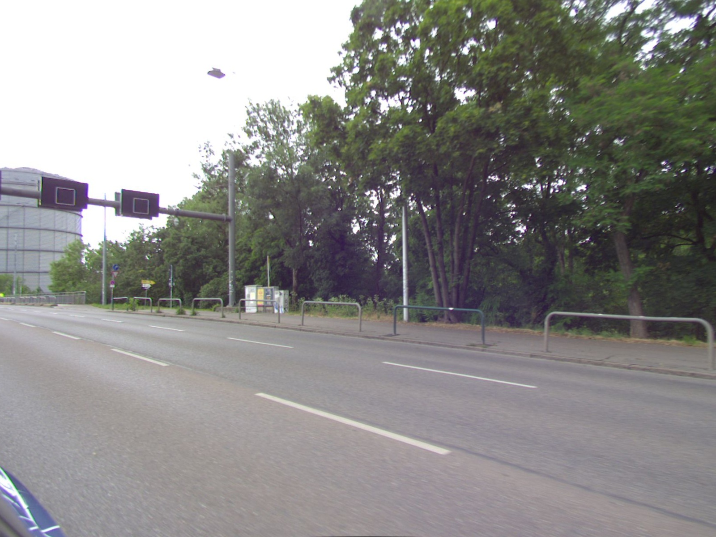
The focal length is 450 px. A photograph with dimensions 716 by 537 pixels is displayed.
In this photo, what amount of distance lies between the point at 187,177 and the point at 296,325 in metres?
16.8

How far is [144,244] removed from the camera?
160 feet

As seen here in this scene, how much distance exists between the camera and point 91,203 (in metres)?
21.5

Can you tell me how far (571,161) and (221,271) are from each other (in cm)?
3728

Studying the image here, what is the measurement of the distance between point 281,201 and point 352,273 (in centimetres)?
1553

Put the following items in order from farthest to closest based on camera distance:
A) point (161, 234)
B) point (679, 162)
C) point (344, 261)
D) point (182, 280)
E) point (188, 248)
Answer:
1. point (161, 234)
2. point (182, 280)
3. point (188, 248)
4. point (344, 261)
5. point (679, 162)

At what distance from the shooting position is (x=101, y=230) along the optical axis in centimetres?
5066

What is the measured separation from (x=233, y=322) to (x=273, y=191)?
307 inches

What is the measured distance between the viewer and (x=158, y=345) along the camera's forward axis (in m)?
11.5

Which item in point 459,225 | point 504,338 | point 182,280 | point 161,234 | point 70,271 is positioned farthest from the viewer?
point 70,271

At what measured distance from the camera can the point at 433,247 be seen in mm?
16669

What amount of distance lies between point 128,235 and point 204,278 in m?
12.9

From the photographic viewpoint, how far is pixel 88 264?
58.4 m

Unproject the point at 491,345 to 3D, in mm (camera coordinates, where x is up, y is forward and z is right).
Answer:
(-1825, 10816, 3264)

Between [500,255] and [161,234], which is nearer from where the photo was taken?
[500,255]

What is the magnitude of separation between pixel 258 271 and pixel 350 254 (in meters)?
10.1

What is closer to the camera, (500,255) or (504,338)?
(504,338)

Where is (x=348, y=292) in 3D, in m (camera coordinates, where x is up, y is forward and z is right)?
(-1.88, 36.22, -0.74)

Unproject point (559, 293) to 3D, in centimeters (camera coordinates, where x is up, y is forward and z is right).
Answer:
(-92, 1706, 779)

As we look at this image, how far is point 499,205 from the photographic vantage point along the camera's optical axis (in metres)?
16.6

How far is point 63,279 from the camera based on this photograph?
63.1 m

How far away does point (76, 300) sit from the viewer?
48539 millimetres

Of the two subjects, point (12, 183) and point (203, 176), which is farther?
point (203, 176)
